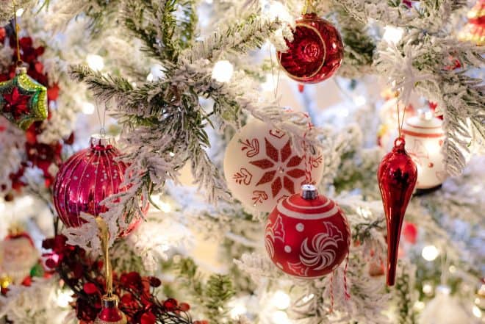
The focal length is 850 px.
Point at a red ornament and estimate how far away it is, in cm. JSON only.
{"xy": [396, 198], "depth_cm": 79.6}
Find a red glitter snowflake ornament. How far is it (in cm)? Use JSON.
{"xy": [267, 167], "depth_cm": 83.0}
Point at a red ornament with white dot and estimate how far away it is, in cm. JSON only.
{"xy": [307, 234], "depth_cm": 78.4}
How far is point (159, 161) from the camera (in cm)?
73.4
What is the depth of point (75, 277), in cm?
99.1
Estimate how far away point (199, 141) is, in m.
0.783
